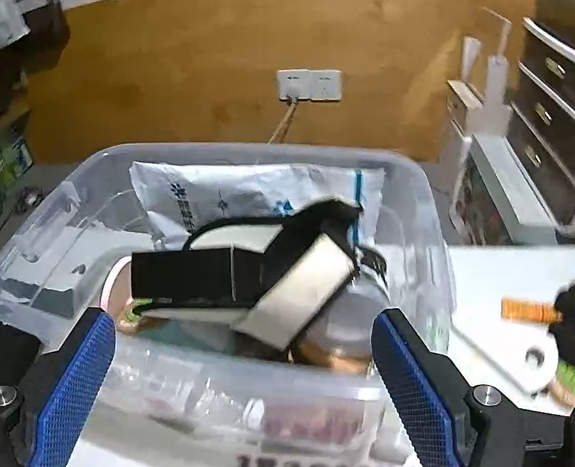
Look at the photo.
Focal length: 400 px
Checking: how far is the orange comb at (529, 310) from my camera right now? Tell me briefly.
Somewhere near 18.7 inches.

is the spot at (214, 132) nearer to camera compared to the spot at (560, 124)
(Y/N)
N

please estimate depth for the spot at (568, 135)
Tell me briefly.
Somewhere near 21.5 inches.

